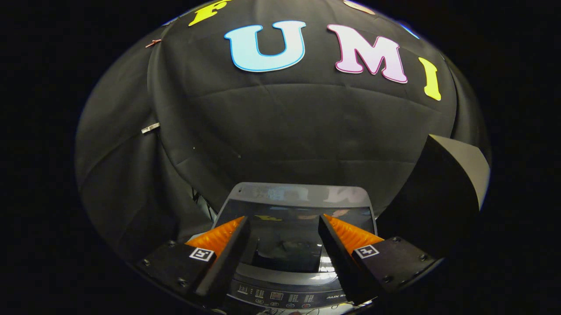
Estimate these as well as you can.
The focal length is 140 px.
**Question:** Am I right that the surface at (x=328, y=85) is closer to the camera than the cloth wall @ (x=280, y=131), or not? Return JSON.
**Answer:** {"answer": true}

**Question:** How far does the camera sit from the surface at (x=329, y=85)? (Unit: cm) Return JSON.
**Answer:** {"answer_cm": 38.5}

**Question:** distance camera the surface at (x=213, y=249)
(Unit: cm) Return JSON.
**Answer:** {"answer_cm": 7.5}

**Question:** Check whether the distance from the camera to the surface at (x=211, y=95) exceeds 100 cm. Return JSON.
**Answer:** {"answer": false}

**Question:** Estimate, in the real 3D scene, the distance from the cloth wall @ (x=280, y=131) to the surface at (x=213, y=249). (Unit: cm) Return JSON.
**Answer:** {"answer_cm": 47.8}

**Question:** Depth of the surface at (x=267, y=97) from the viewer? (Unit: cm) Return JSON.
**Answer:** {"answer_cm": 43.4}

